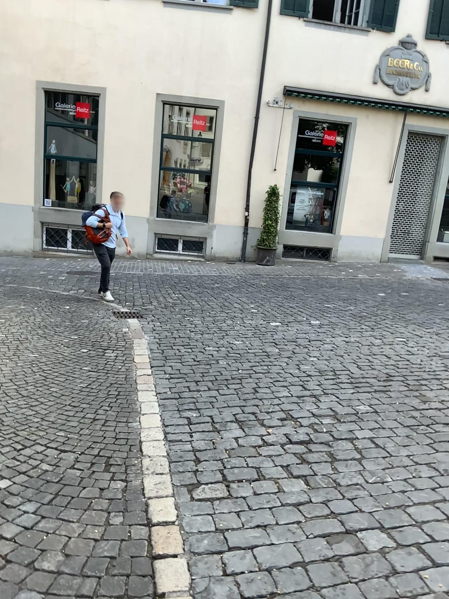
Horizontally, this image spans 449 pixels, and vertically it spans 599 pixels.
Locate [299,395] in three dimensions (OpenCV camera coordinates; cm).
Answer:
(58, 77, 393)

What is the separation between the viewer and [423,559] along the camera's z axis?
2.03 m

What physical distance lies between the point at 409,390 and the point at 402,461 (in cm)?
130

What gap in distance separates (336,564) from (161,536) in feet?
2.41

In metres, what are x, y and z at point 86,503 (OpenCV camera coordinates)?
(-0.65, 0.97, 2.34)

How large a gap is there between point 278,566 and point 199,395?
6.44 ft

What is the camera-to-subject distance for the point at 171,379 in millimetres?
4223

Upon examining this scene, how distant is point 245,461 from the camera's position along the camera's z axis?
2.85 metres

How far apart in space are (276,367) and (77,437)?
6.89 feet

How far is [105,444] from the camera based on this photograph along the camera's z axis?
2967 mm

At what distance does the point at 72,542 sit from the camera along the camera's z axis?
80.6 inches

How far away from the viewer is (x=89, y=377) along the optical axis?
164 inches

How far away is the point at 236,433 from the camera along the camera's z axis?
3.22 meters

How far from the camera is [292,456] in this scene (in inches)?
115

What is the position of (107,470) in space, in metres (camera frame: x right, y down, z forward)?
(-0.63, 0.92, 2.66)

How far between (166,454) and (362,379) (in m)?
2.13

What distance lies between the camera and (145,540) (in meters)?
2.10
